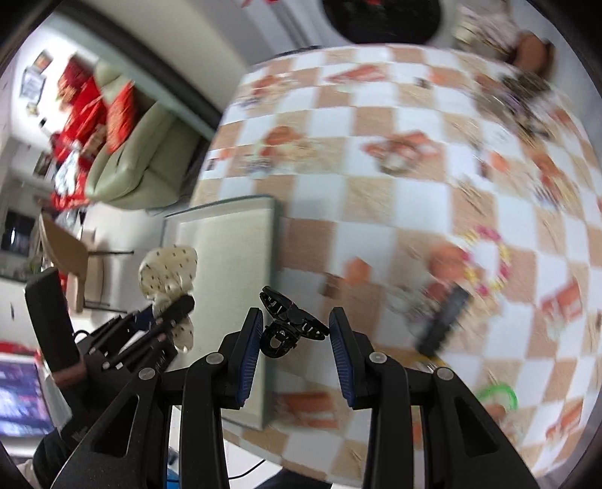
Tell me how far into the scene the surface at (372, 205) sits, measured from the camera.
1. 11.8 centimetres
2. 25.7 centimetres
2
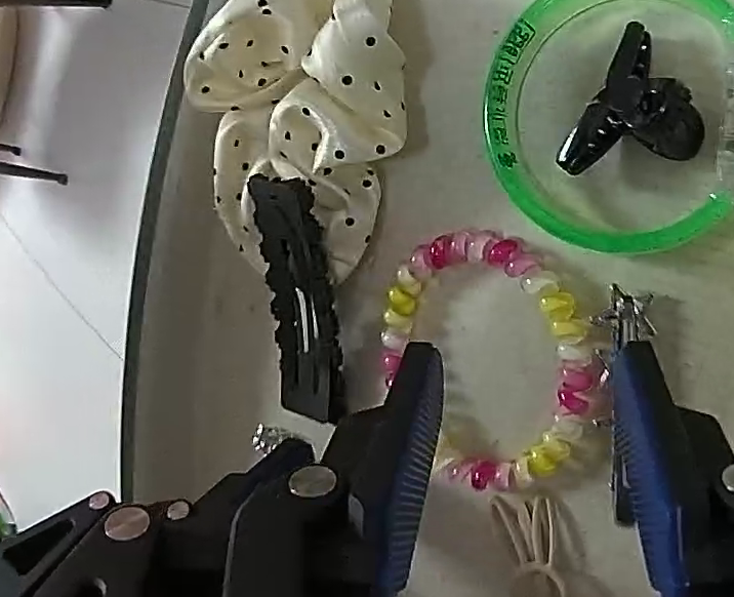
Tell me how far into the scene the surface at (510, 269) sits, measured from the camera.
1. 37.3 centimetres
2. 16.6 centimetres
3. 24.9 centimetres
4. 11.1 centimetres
2
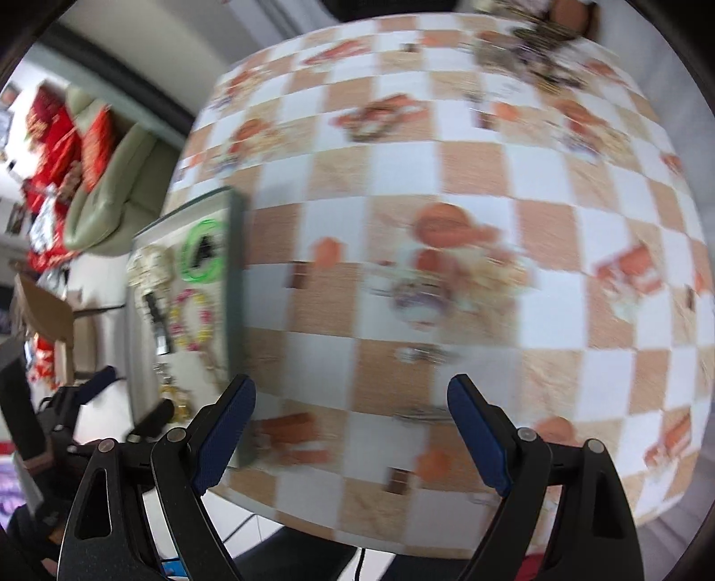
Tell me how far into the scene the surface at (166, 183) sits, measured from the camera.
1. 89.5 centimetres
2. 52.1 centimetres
1
